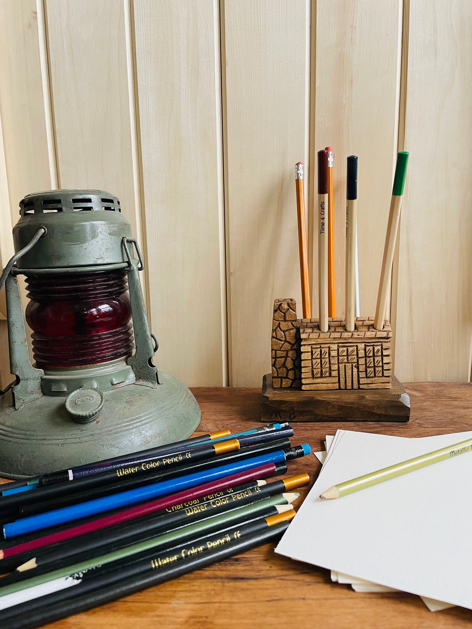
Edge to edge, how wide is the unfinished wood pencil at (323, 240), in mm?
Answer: 7 mm.
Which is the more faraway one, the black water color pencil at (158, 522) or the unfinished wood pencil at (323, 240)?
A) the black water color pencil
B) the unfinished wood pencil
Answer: B
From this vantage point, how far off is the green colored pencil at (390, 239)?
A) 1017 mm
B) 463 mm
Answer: B
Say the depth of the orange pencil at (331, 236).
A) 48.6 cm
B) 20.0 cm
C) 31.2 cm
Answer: A
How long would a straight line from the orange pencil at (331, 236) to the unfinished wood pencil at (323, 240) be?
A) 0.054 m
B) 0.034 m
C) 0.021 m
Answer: C
